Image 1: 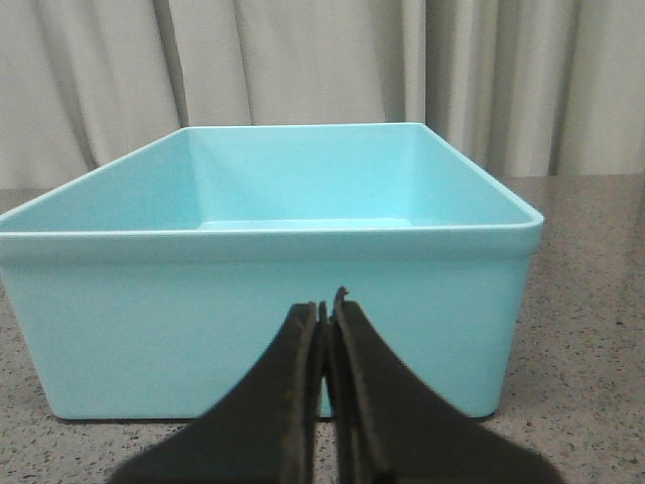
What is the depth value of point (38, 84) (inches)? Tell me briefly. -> Somewhere near 25.4 in.
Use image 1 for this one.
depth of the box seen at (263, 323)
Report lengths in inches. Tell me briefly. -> It's roughly 8.5 in from the lens.
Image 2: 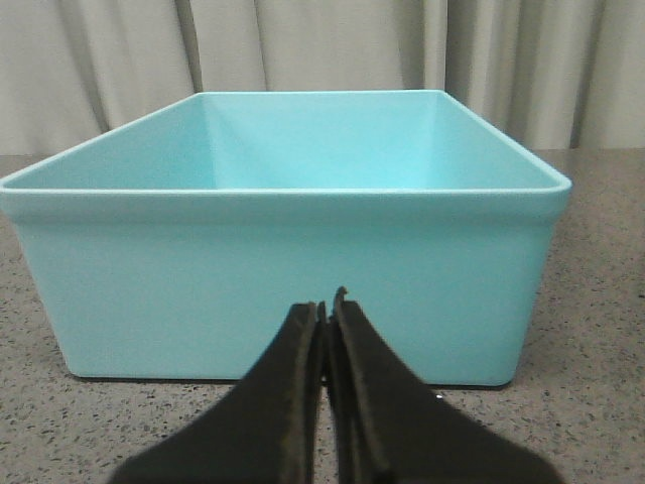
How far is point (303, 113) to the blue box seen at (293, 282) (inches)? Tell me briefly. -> The distance is about 12.0 in.
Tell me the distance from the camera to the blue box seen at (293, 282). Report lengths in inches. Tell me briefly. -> 8.3 in or so.
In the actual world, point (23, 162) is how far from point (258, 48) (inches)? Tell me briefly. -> It's about 13.6 in.
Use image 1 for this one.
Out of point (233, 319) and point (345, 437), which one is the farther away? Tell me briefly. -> I'd go with point (233, 319).
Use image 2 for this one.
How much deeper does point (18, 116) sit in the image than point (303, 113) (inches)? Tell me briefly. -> 7.5 in.
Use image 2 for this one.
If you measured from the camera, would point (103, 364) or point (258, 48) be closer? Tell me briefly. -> Point (103, 364) is closest.
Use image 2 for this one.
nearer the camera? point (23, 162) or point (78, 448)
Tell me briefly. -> The closer one is point (78, 448).
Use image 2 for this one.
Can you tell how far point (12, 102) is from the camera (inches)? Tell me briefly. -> 26.4 in from the camera.
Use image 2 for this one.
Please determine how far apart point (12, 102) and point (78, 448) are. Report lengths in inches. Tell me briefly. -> Straight line: 24.2 in.
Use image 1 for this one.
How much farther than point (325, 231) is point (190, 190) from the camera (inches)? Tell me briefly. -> About 11.5 in further away.
